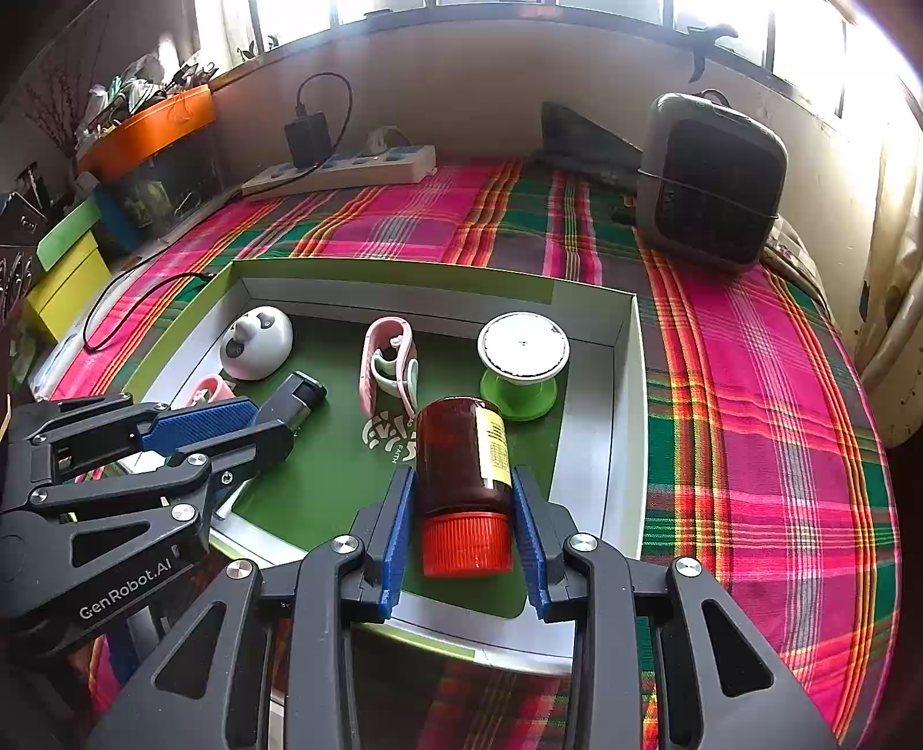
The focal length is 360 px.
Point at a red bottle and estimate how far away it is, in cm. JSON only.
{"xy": [462, 462], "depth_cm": 10.2}
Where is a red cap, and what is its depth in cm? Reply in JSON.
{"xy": [462, 545], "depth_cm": 9.2}
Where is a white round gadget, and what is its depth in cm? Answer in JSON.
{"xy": [258, 342], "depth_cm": 16.3}
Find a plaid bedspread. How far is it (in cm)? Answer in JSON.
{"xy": [748, 459], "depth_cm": 12.7}
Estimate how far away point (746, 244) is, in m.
0.19
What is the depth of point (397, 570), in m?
0.08
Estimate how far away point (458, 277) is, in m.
0.16
